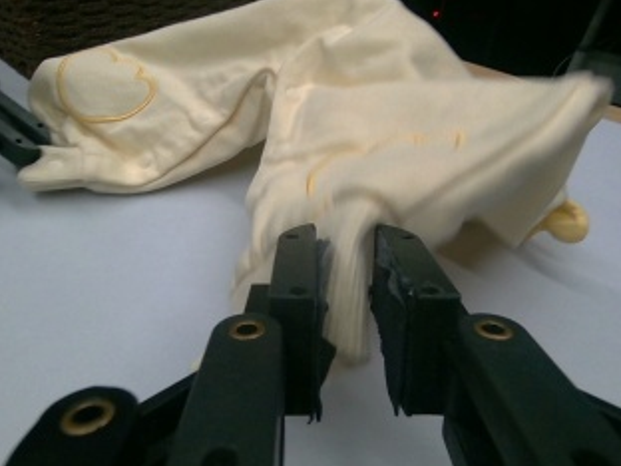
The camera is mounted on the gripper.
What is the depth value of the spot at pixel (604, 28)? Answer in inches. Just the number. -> 55.3
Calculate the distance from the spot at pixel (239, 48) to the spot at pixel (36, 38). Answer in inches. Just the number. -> 7.8
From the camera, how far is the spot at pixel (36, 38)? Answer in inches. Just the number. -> 13.6
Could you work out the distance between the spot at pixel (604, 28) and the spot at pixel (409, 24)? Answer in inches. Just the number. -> 62.9
